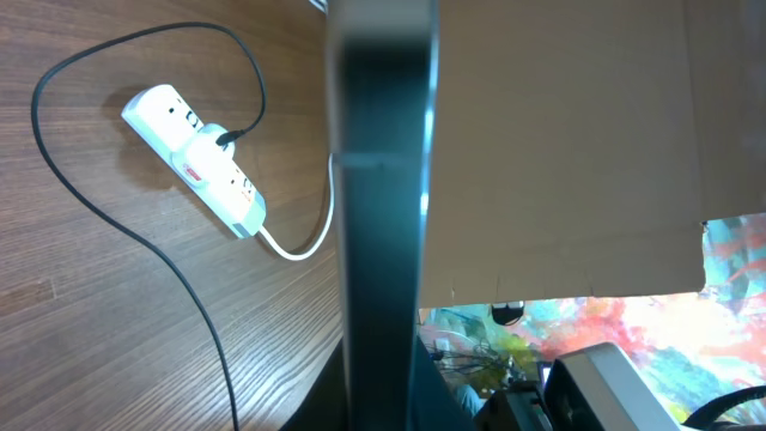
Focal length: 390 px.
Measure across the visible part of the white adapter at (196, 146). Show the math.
Actual size ≈ 20.5 cm
Opposite edges: (142, 91), (264, 217)
Size in the image = √((264 - 142)² + (217 - 91)²) = 175 px
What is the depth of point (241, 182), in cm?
50.3
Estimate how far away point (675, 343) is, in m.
2.150
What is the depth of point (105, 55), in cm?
39.1
